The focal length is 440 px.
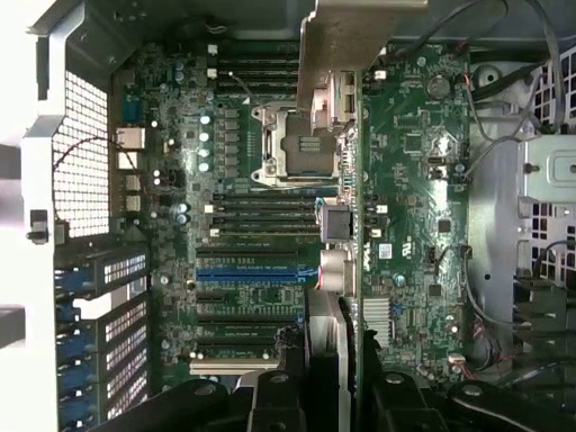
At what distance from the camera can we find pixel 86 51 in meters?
0.296

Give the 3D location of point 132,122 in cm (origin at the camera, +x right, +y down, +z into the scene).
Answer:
(-13.4, -8.1, 38.5)

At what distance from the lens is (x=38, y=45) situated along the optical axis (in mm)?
262

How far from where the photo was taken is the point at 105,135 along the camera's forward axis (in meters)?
0.352

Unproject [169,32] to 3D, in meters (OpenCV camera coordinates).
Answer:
(-0.099, -0.154, 0.373)

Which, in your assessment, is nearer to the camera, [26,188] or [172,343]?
[26,188]

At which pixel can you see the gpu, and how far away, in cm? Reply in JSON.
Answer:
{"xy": [338, 270], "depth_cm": 14.1}

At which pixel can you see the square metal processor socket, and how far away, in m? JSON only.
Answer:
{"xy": [293, 147], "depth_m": 0.390}

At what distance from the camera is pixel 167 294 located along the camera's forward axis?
0.399m

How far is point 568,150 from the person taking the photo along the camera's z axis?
309 mm

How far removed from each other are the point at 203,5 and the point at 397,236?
0.801 feet

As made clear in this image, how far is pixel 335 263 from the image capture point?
0.142m

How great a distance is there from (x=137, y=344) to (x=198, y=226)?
0.361 feet

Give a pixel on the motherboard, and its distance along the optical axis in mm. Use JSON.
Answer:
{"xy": [428, 169], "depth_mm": 389}

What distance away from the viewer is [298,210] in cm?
39.1

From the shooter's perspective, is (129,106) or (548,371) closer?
(548,371)

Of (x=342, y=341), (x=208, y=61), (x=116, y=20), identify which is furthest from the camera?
(x=208, y=61)

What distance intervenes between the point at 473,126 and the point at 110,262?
32.0cm

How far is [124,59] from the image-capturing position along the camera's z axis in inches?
13.51

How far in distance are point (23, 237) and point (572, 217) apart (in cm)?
47.6
